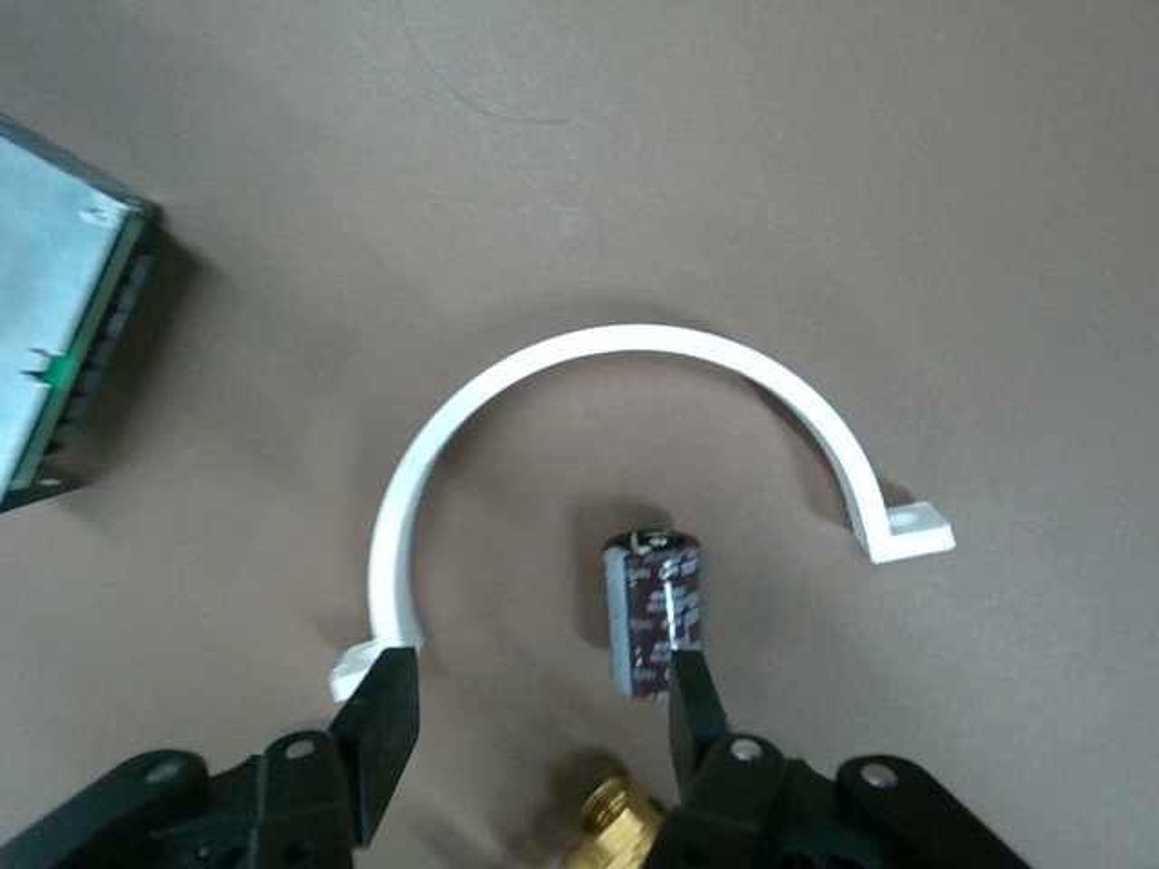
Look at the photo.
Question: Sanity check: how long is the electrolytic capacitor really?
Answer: Around 5.2 centimetres.

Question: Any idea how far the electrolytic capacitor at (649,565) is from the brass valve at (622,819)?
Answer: Around 8.8 centimetres.

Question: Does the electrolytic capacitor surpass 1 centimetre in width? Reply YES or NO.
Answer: YES.

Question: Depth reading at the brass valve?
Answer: Around 22.8 centimetres.

